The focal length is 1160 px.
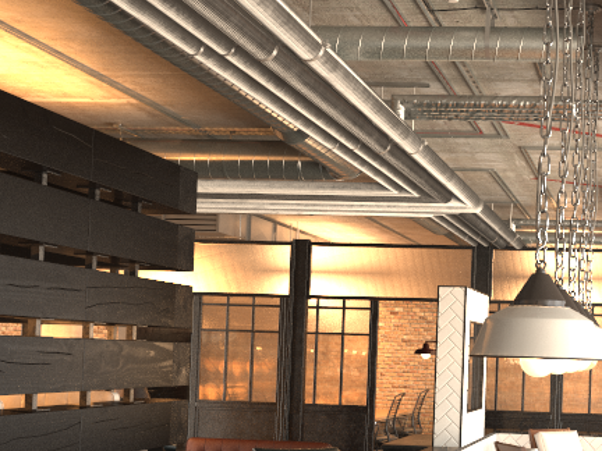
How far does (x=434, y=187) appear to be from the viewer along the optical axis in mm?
8122

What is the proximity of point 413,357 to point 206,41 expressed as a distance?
12893 mm

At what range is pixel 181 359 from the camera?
26.2ft

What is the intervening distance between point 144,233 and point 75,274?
0.88m

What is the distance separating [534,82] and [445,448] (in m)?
3.49

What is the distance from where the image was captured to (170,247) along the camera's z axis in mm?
7829

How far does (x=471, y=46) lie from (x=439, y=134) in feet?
10.4

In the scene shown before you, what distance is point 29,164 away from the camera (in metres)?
6.33

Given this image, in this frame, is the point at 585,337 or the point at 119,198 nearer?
the point at 585,337

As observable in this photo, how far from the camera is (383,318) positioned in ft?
56.8

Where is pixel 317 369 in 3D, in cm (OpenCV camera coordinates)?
(21, 168, 1368)

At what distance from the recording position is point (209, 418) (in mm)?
13974

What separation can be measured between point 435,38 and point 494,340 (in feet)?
7.99

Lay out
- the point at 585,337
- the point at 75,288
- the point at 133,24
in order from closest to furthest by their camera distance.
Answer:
the point at 585,337
the point at 133,24
the point at 75,288

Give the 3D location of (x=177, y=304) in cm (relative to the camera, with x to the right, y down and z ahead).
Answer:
(-78, 53, 794)

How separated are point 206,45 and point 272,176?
3.54 metres

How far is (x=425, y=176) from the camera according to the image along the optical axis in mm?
7776

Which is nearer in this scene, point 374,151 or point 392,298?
point 374,151

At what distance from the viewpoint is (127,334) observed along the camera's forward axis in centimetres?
759

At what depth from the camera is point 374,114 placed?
225 inches

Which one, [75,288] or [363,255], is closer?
[75,288]

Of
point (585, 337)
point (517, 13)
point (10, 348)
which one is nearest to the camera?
point (585, 337)

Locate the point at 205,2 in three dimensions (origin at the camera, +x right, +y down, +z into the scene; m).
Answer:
(-0.30, -0.74, 4.11)
